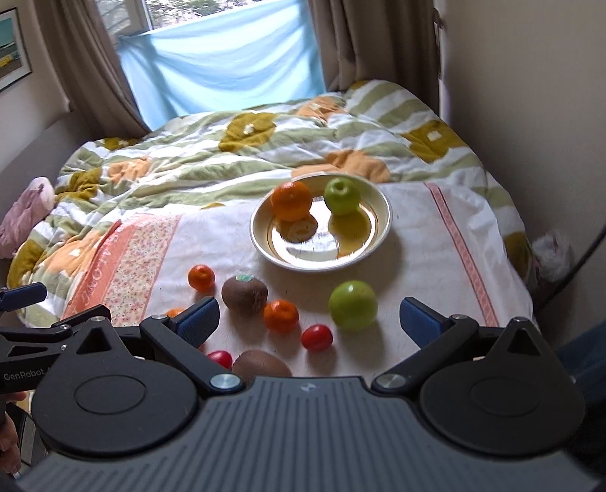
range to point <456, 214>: 39.4 centimeters
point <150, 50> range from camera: 123.1 centimeters
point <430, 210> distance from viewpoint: 41.4 centimeters
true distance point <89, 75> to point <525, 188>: 219.8 centimeters
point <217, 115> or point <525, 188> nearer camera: point <525, 188>
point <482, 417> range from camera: 3.9 centimeters
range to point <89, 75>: 108.5 centimeters
